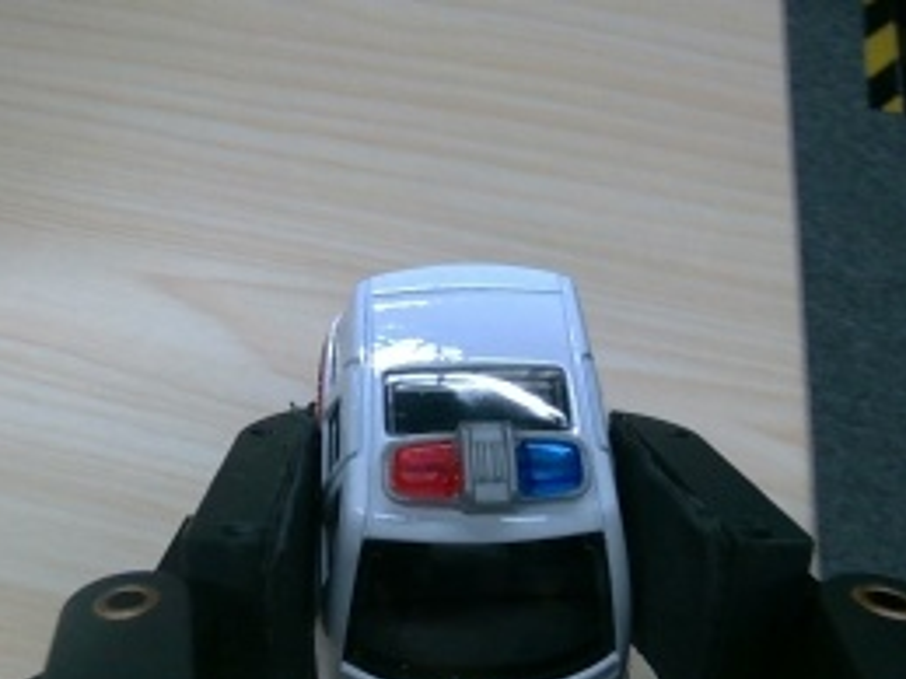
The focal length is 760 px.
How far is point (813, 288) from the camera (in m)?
0.938
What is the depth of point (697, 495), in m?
0.076
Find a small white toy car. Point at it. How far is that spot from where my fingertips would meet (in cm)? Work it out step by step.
Where the fingertips would meet: at (457, 463), depth ~ 11.2 cm
Small white toy car: at (473, 638), depth ~ 8.0 cm
Ahead = object depth - fingertip depth = 8.0 - 11.2 = -3.2 cm
Right of the fingertips ~ -0.1 cm
Down from the fingertips ~ 1.6 cm
Straight-line distance = sqrt(ahead**2 + right**2 + down**2) = sqrt((-3.2)**2 + (-0.1)**2 + 1.6**2) = 3.6 cm
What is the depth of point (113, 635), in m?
0.062
